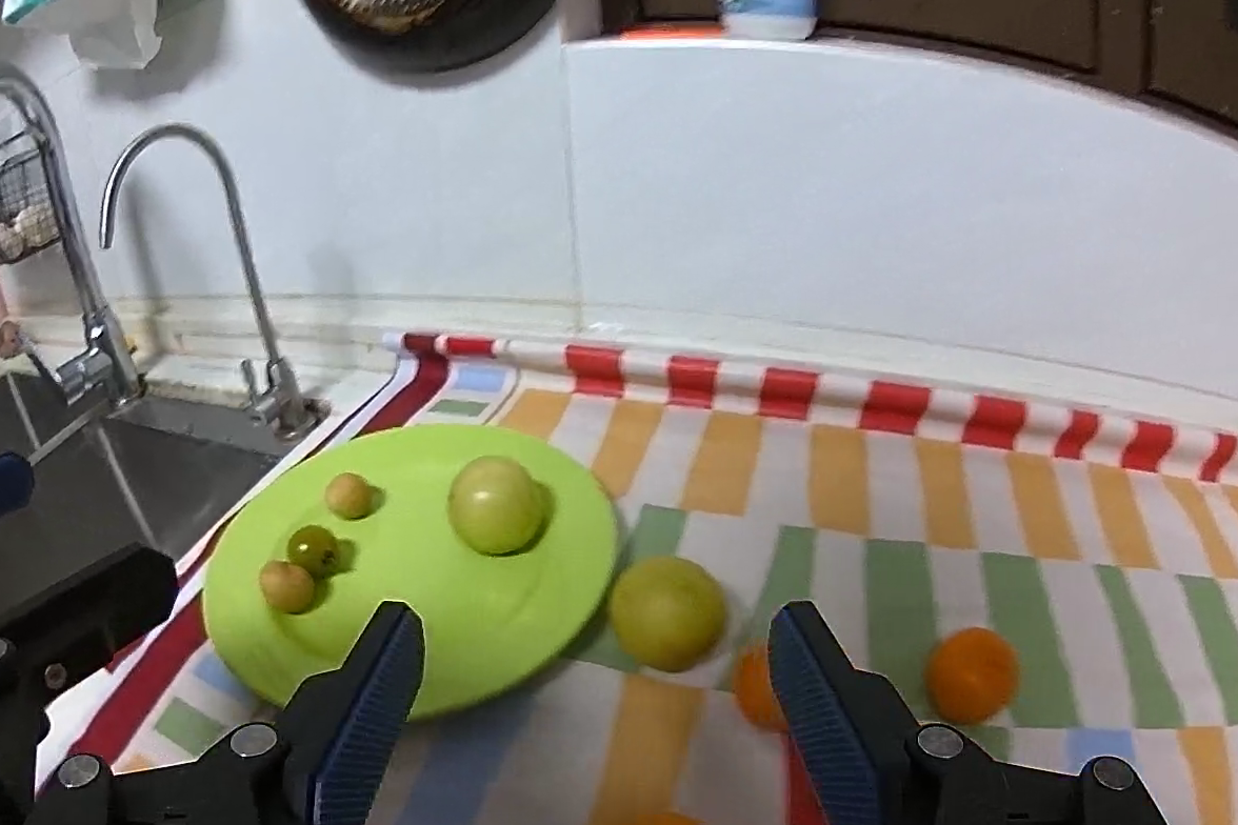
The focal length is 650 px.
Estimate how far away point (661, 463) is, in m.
0.40
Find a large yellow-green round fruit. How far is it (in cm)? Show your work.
Position in the image: (665, 602)
Opposite edges: (625, 570), (708, 653)
Size in the image = √((708 − 625)² + (653 − 570)²) = 117 px
Actual size ≈ 4.9 cm
Distance from the camera = focal length × actual size ÷ size in the image = 650 × 4.9 ÷ 117 = 27.2 cm
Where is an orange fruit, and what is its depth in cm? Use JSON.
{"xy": [969, 668], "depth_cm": 21.9}
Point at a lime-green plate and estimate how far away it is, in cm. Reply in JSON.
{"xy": [495, 616], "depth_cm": 29.4}
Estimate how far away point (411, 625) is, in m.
0.11
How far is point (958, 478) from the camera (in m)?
0.37
